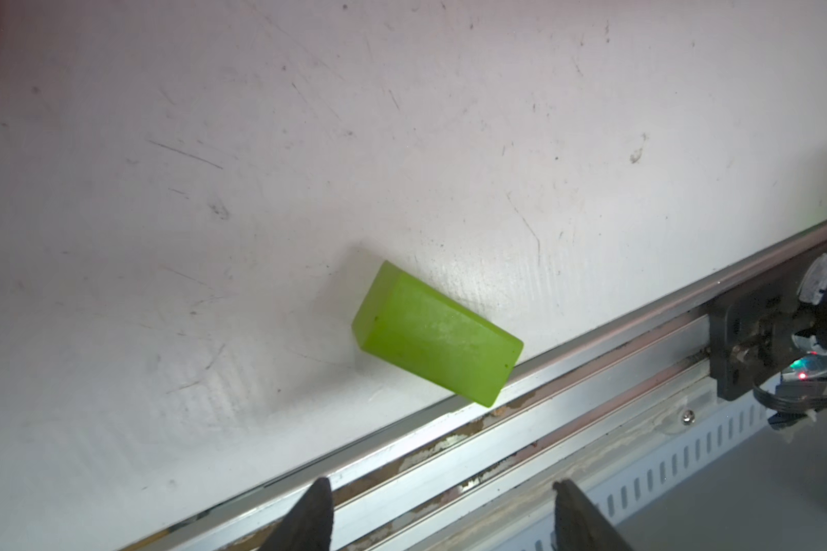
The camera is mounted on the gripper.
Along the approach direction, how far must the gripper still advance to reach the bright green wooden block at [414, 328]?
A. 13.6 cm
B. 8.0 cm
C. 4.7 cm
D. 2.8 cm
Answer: C.
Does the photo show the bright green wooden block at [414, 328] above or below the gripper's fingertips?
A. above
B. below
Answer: A.
